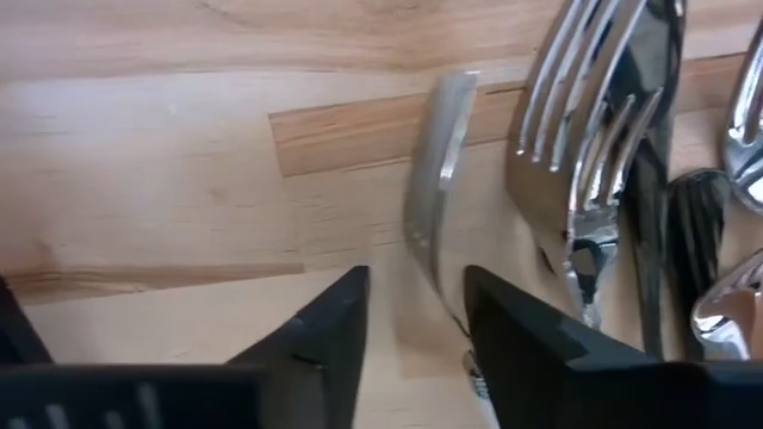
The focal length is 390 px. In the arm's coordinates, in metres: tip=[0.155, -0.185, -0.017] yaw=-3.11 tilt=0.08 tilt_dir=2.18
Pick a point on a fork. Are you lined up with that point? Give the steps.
Fork: pixel (565, 178)
Going straight down, the gripper lands at: (418, 280)
Error right in the image: about 0.031 m
Error up in the image: about 0.034 m
Image right, in the arm's axes = (cos(yaw), sin(yaw)) = (cos(-3.11), sin(-3.11)) = (-1.000, -0.032)
Image up, in the arm's axes = (-sin(yaw), cos(yaw)) = (0.032, -1.000)
Move = error right * image right + error up * image up = 0.031 * (-1.000, -0.032) + 0.034 * (0.032, -1.000) = (-0.030, -0.035) m
Target = tip + move = (0.155, -0.185) + (-0.030, -0.035) = (0.125, -0.220) m
Length of the move = sqrt((-0.030)^2 + (-0.035)^2) = 0.046 m
Lined up (within 0.02 m)? 0.046 >= 0.02, so no
